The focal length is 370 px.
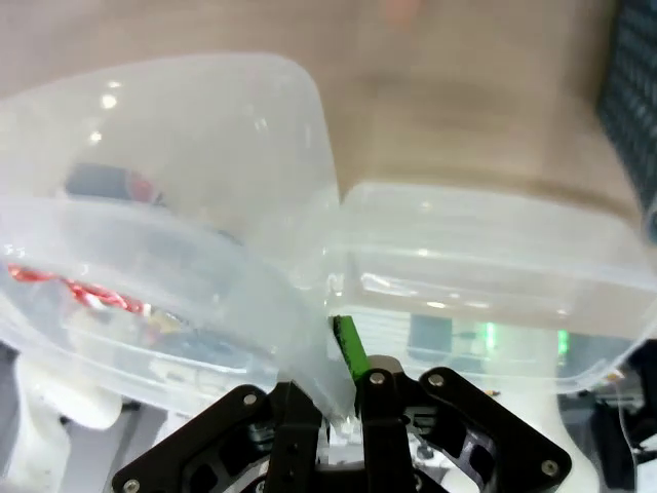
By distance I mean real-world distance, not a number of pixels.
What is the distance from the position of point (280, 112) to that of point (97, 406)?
0.60 metres

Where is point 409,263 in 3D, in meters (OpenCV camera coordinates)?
(0.085, 0.010, 0.392)

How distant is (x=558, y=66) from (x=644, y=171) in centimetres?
10.2

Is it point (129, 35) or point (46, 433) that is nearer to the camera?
point (129, 35)

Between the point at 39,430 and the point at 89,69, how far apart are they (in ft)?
2.11

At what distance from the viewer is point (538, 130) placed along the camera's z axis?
0.25 m

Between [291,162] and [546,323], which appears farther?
[546,323]

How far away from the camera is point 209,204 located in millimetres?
331

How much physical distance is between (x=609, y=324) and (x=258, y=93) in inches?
19.76

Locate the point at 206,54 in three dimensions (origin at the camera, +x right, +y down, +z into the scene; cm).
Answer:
(-9.9, -16.2, 26.2)

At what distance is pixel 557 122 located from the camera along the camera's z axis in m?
0.24

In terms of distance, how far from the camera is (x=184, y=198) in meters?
0.33

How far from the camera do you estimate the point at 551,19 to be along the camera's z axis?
185 millimetres

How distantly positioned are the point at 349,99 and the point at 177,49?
6.01 inches

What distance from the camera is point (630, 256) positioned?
12.19 inches

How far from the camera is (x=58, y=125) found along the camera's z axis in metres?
0.32

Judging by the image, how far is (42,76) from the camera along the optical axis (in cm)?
29.4

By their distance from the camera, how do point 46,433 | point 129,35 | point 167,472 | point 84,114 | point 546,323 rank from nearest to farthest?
point 167,472, point 129,35, point 84,114, point 546,323, point 46,433

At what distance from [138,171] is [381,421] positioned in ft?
1.09

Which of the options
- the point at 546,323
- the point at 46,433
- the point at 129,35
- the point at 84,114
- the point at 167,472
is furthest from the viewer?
the point at 46,433

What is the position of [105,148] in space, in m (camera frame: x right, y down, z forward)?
(-0.228, -0.108, 0.322)

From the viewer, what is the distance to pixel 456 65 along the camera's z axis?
0.764 ft

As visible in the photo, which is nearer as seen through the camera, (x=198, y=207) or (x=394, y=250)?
(x=198, y=207)
